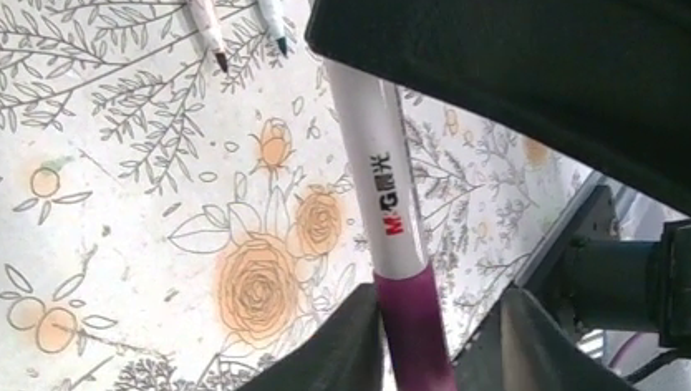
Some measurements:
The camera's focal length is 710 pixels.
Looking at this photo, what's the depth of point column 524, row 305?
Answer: About 4.9 inches.
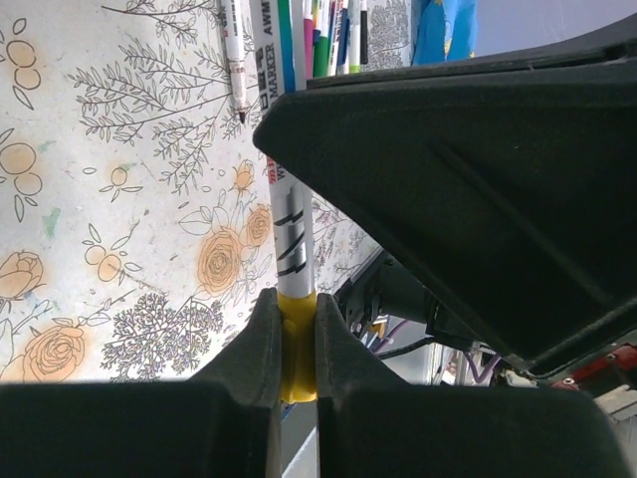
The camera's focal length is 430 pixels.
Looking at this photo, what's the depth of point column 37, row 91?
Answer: About 6.1 inches.
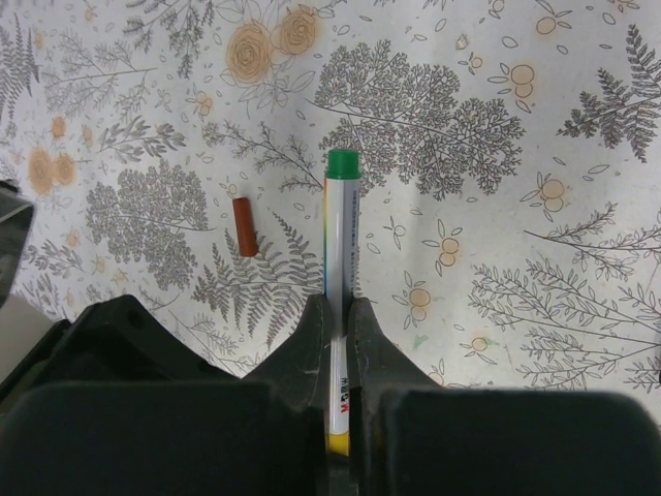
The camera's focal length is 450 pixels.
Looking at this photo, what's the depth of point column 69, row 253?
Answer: About 17.4 inches.
